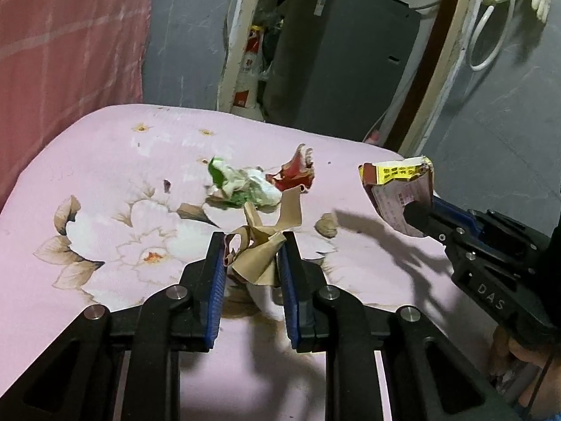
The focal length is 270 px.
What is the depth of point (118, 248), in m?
0.142
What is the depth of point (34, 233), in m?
0.131
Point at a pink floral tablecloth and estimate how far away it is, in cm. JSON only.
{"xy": [93, 160], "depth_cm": 20.0}
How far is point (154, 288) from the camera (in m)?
0.129
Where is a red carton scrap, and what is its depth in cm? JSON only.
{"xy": [295, 171], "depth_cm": 23.0}
